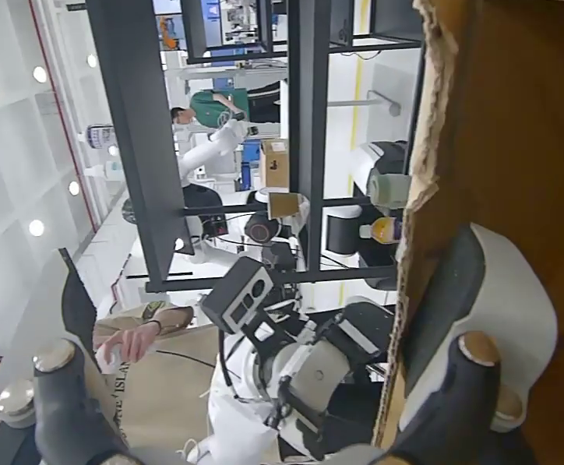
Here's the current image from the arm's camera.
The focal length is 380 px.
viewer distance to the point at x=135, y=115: 25in
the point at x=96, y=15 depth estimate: 20in
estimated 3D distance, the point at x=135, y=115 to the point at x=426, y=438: 26in
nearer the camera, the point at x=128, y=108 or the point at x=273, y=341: the point at x=273, y=341
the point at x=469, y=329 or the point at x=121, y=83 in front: the point at x=469, y=329
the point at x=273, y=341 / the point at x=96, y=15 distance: 20in
